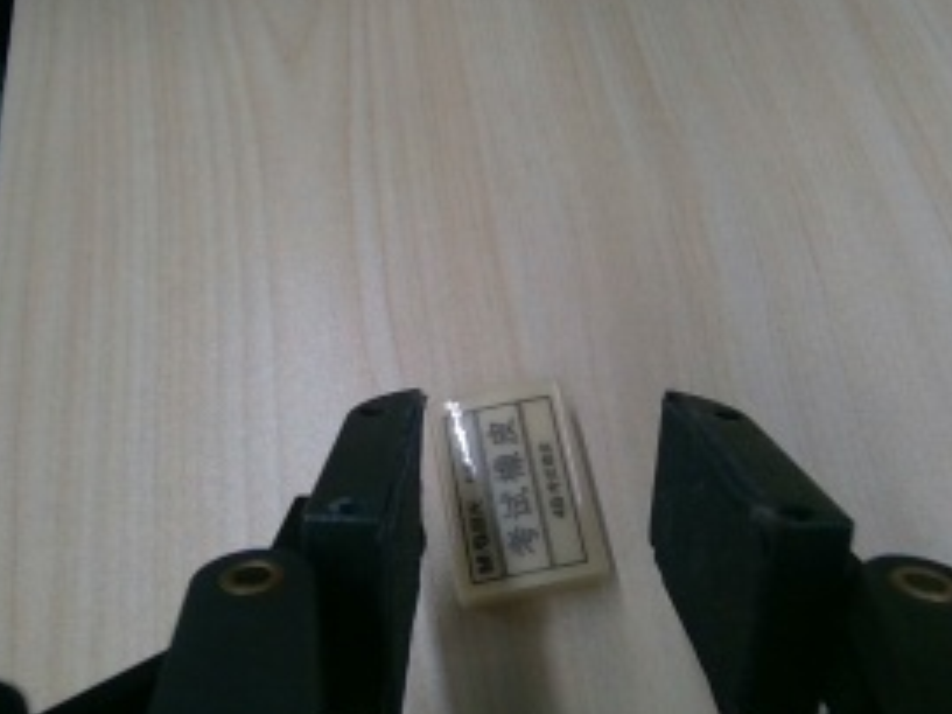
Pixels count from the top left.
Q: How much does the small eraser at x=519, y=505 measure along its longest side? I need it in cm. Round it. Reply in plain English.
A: Tip to tip, the small eraser at x=519, y=505 measures about 3 cm.
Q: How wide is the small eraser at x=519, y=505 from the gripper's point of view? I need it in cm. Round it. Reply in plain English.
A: A grasp on the small eraser at x=519, y=505 requires a jaw opening of about 2 cm.
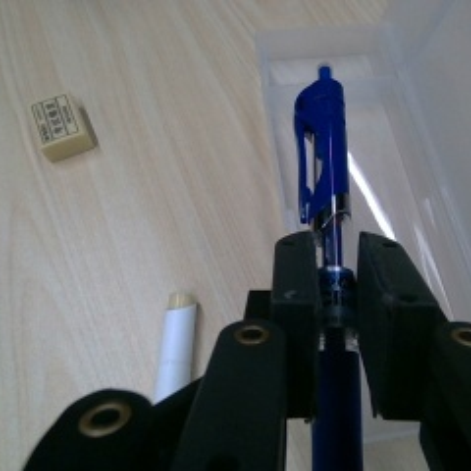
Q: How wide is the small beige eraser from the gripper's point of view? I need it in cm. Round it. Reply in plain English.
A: A grasp on the small beige eraser requires a jaw opening of about 2 cm.
